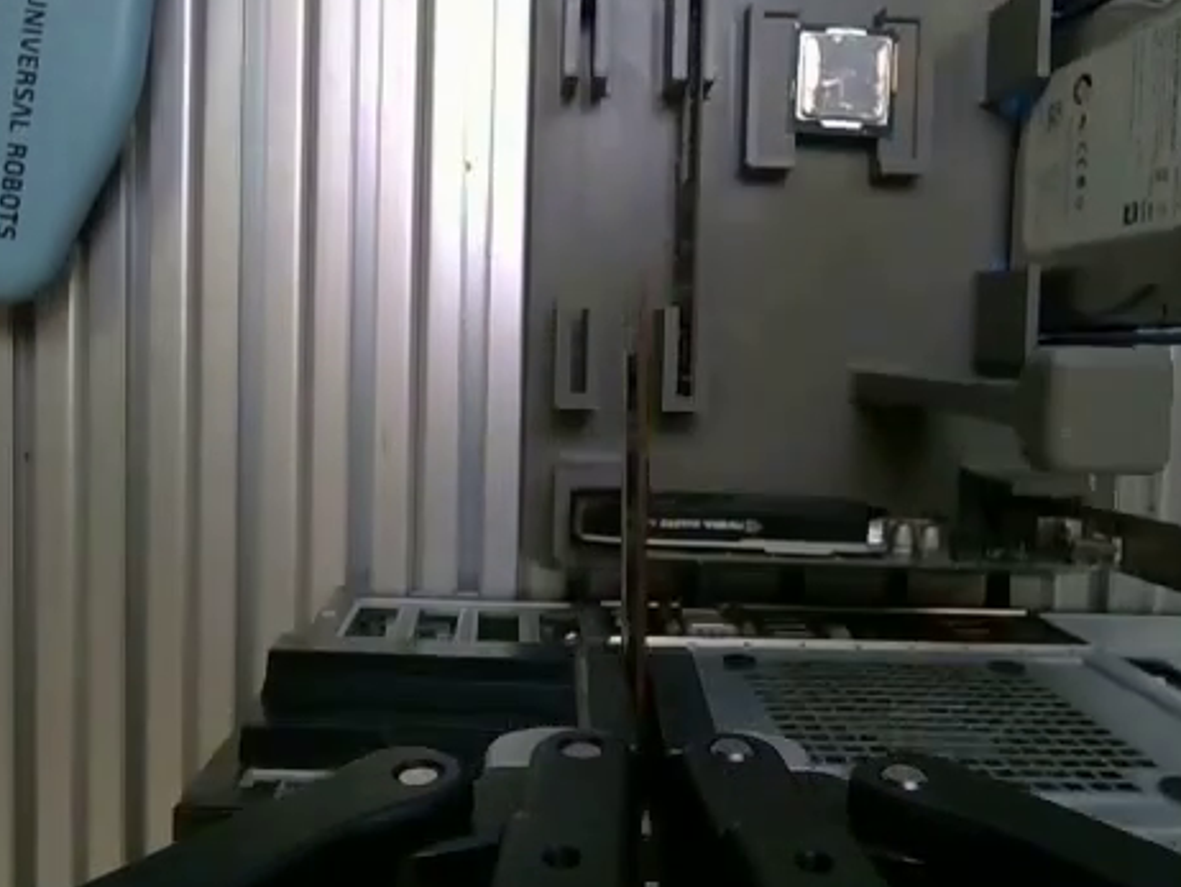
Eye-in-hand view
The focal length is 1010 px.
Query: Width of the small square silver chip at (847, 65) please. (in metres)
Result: 0.034 m.
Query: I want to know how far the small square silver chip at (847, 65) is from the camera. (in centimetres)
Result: 34.2 cm.
